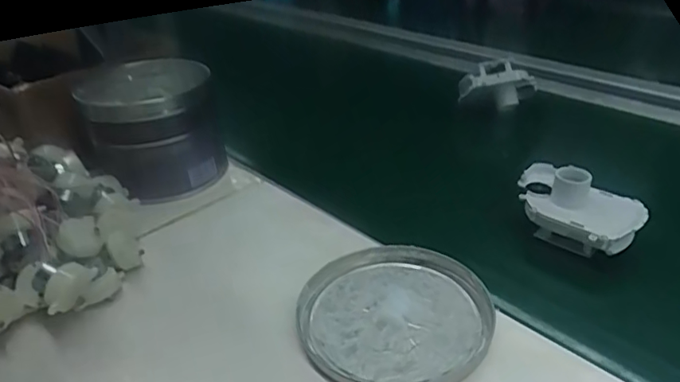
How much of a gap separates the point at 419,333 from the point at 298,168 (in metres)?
0.617

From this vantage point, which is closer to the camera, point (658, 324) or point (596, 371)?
point (596, 371)

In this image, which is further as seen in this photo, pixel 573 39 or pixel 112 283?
pixel 573 39

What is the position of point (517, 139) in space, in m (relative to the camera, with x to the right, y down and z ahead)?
(0.237, -0.069, 0.726)

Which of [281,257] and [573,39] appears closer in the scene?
[281,257]

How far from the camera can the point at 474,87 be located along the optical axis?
0.666 meters

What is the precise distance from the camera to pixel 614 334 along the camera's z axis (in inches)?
26.41

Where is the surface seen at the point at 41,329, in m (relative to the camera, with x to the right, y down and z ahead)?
(-0.208, 0.096, 0.378)

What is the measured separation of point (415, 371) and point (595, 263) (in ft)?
1.337

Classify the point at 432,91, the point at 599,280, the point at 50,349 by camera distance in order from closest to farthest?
the point at 50,349
the point at 599,280
the point at 432,91

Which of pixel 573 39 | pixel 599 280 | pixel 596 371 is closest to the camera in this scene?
pixel 596 371

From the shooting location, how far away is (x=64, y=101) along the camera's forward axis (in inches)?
18.74

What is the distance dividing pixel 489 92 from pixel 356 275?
0.357 metres

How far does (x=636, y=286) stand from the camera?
2.091 feet

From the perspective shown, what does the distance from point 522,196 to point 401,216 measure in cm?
67.6

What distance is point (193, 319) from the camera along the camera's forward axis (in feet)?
1.242

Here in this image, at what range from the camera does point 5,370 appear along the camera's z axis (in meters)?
0.352

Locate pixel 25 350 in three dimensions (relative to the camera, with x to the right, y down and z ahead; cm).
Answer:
(-21.2, 10.8, 36.6)

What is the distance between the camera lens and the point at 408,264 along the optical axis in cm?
41.9

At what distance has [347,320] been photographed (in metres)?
0.377

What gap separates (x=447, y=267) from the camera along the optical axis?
0.411 meters

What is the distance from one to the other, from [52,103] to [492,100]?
1.593 feet

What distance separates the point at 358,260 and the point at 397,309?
0.190 feet
